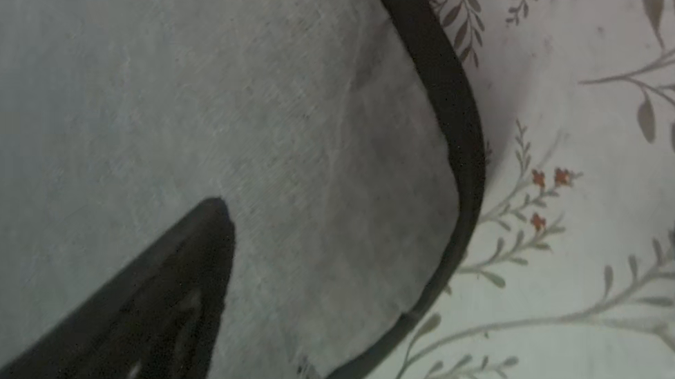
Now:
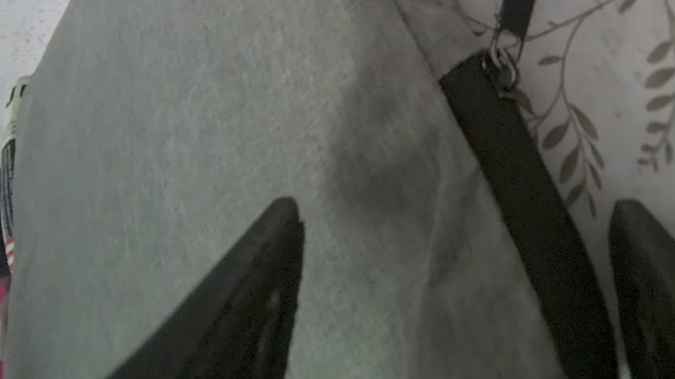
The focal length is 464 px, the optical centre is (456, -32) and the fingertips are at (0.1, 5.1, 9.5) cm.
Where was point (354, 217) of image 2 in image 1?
[294, 68]
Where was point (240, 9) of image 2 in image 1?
out of view
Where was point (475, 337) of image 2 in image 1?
[382, 115]
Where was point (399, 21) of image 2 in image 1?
out of view
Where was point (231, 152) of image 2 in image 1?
[187, 51]
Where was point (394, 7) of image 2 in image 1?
out of view
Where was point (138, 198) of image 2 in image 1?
[88, 124]
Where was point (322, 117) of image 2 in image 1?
out of view
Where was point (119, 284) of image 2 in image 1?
[64, 209]
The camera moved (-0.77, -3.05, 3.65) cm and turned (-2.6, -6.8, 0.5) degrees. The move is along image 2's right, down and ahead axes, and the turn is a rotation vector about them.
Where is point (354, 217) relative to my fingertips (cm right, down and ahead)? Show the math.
In image 1: (294, 68)
Lens distortion: small
With the camera's turn undone = (294, 68) rotated by (2.6, 6.8, -0.5) degrees = (355, 44)
Disparity in y = 44 - 217 = -173 px
Pixels from centre = 44 - (-32) = 76 px
Depth = (focal length × move down - pixels from centre × move ahead) / disparity = (464 × (-3.05) - 76 × 3.65) / (-173) = (-1415.2 - 277.4) / (-173) = -1692.6 / (-173) = 9.8 cm
Right of the camera ≈ -2.2 cm
Down from the camera ≈ 4.9 cm
Offset = (right, down, depth) - fingertips = (-2.2, 4.9, 9.8) - (0.1, 5.1, 9.5) = (-2.3, -0.2, 0.3) cm
Between the fingers? maybe
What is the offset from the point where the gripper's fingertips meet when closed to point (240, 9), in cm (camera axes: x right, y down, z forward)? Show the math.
In image 1: out of view, so can't triangulate
Depth ≈ 14.6 cm
Right of the camera = (x - centre x) × depth / focal length = (240 - 456) × 14.6 / 464 = -6.8 cm
Down from the camera = (y - centre y) × depth / focal length = (9 - (-32)) × 14.6 / 464 = 1.3 cm
Offset = (right, down, depth) - fingertips = (-6.8, 1.3, 14.6) - (0.1, 5.1, 9.5) = (-6.9, -3.8, 5.1) cm
Between the fingers? no
